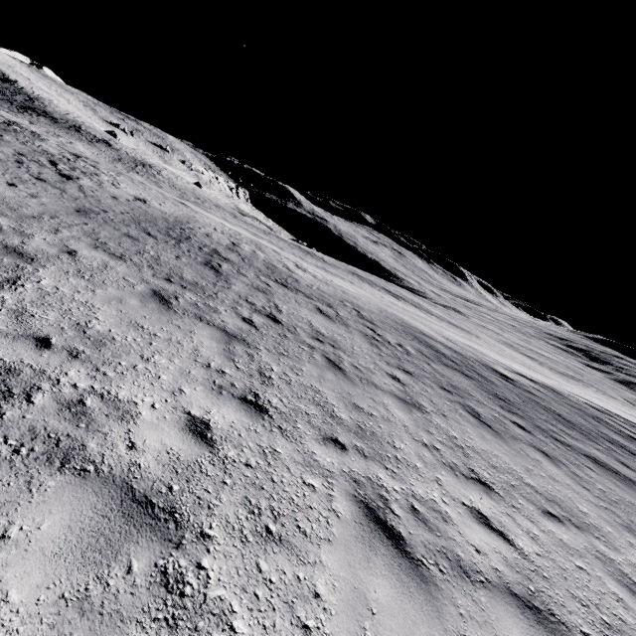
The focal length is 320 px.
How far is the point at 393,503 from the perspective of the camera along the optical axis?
401 cm

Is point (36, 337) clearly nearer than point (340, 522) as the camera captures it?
No

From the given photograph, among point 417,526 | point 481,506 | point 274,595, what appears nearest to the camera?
point 274,595

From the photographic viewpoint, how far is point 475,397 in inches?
388

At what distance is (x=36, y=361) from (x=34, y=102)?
96703 millimetres

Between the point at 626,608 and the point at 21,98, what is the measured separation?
101 meters

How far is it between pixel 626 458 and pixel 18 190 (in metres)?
20.7

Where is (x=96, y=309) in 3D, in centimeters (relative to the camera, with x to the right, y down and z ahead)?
(-363, -14, 523)

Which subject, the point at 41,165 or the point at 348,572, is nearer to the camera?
the point at 348,572

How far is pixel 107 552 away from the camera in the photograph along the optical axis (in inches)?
87.0

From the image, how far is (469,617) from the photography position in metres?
2.96

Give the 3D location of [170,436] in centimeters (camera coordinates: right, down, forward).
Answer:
(-160, 129, 344)

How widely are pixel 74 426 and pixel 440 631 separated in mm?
3766

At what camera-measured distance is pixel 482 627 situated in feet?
9.59

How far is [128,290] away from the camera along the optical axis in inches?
252

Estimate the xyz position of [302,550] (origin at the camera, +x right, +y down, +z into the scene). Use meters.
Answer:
(-0.14, 2.09, 2.87)

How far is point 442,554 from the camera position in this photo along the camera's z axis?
3564 millimetres

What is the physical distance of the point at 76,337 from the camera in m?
4.34

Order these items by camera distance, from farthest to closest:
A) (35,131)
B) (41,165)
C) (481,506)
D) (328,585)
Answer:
1. (35,131)
2. (41,165)
3. (481,506)
4. (328,585)

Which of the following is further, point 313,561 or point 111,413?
point 111,413

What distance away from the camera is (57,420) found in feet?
9.89

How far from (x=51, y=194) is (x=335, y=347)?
10174mm

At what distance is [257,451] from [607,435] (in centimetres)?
1510
